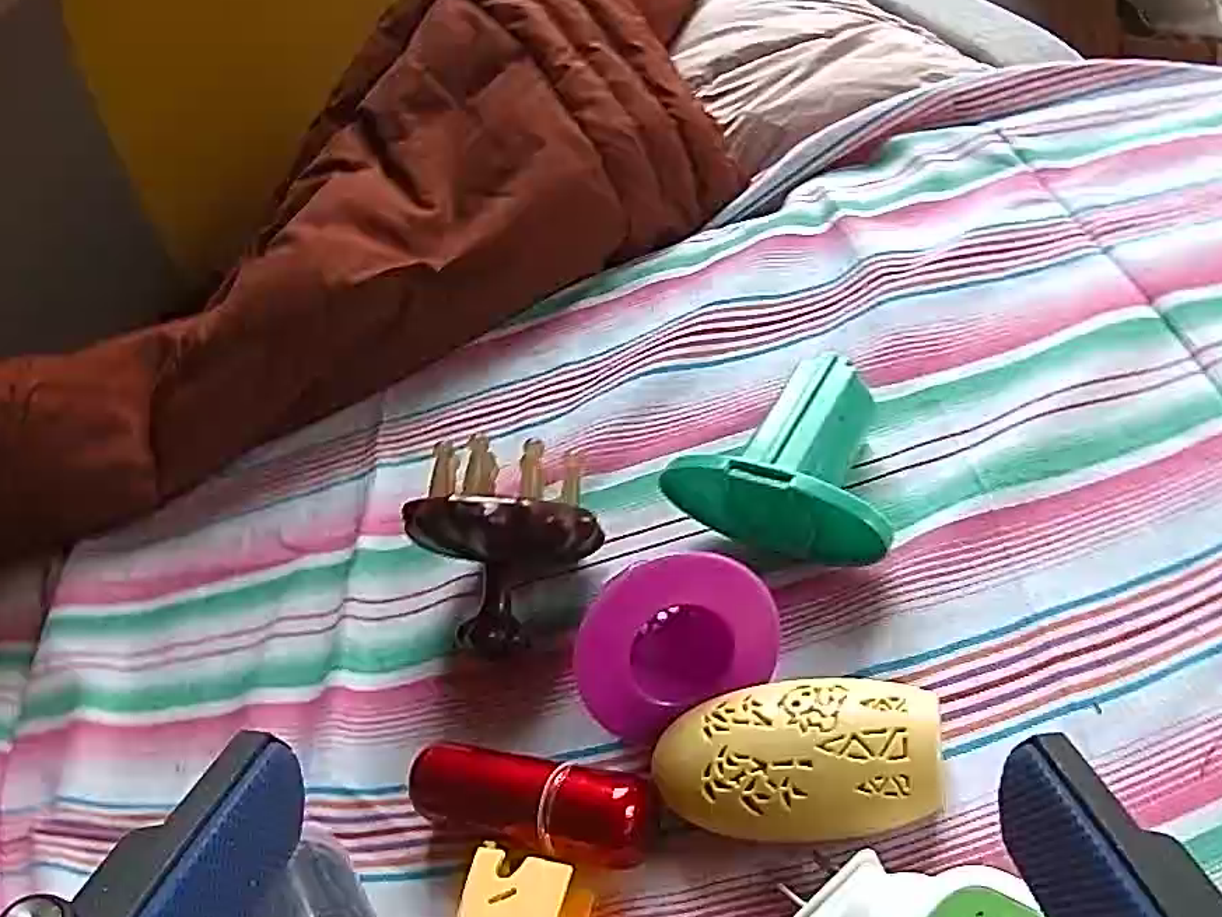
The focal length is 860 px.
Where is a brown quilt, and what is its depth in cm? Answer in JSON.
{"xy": [515, 135], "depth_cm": 40.7}
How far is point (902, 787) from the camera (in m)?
0.19
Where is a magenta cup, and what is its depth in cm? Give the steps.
Pixel: (671, 633)
Edge pixels: (578, 688), (766, 588)
Apparent size = √((766 − 578)² + (688 − 588)²) = 213 px
Physical size ≈ 5.7 cm
Distance from the camera = focal length × physical size ÷ apparent size = 860 × 5.7 ÷ 213 = 23.0 cm
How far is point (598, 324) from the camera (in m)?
0.39
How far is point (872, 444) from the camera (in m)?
0.29
